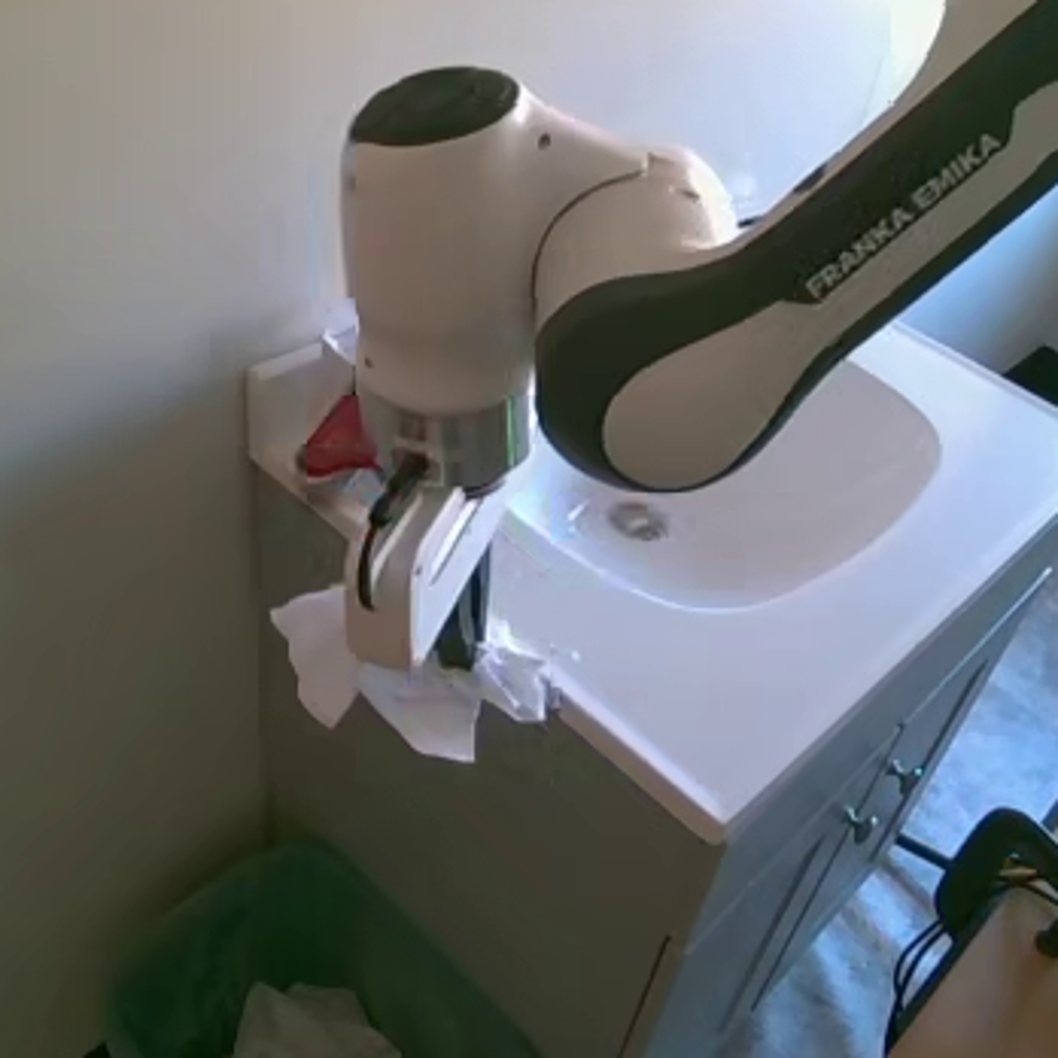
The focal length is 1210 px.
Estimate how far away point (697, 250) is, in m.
0.467
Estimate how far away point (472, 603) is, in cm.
69.3
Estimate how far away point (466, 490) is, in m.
0.602
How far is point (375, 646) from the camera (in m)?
0.586
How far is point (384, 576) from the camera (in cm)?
56.0
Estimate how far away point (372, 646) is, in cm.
58.6
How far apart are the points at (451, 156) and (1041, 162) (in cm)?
22.0
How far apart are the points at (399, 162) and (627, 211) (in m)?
0.095
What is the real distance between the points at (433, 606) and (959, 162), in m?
0.315
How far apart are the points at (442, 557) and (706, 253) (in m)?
0.217
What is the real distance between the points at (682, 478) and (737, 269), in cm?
8.5
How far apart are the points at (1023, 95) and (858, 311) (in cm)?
9.0
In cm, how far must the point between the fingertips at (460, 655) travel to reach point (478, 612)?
3.8
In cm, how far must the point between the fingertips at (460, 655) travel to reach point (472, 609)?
4.9
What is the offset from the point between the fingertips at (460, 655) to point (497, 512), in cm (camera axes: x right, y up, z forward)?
2.5, 8.5, -6.8
